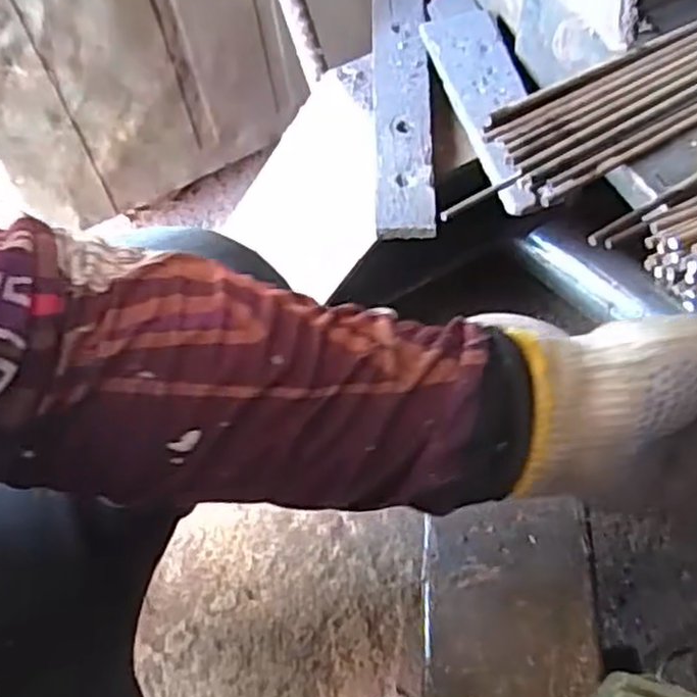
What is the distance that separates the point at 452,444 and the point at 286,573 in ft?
1.572

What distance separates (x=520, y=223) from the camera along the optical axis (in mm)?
802

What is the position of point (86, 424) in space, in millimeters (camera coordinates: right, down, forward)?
(-96, 28, 299)

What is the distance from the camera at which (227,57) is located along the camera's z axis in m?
0.796

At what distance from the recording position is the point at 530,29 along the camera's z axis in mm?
607

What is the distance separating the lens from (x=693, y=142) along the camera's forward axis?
416mm

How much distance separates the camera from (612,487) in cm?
33.1

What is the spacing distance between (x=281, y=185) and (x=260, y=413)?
1.723ft

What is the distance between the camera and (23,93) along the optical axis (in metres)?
0.717

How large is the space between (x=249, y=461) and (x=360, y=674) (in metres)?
0.457

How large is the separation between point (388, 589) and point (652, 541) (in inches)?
9.87

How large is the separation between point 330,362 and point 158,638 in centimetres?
51.9

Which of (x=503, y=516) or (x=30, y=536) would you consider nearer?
(x=30, y=536)

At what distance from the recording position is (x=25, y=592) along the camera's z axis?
39.3cm

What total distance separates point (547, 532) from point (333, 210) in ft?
1.554

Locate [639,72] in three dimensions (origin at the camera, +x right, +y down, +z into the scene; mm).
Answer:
(171, -162, 433)

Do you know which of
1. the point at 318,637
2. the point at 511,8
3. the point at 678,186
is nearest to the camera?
the point at 678,186

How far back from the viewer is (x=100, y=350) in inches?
11.55

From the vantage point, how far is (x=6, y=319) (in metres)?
0.271

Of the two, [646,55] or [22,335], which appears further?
[646,55]

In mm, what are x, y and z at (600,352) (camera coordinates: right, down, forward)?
(105, 2, 313)

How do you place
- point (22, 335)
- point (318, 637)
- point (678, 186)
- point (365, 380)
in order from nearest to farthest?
point (22, 335) < point (365, 380) < point (678, 186) < point (318, 637)

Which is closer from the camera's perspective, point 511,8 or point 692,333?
point 692,333
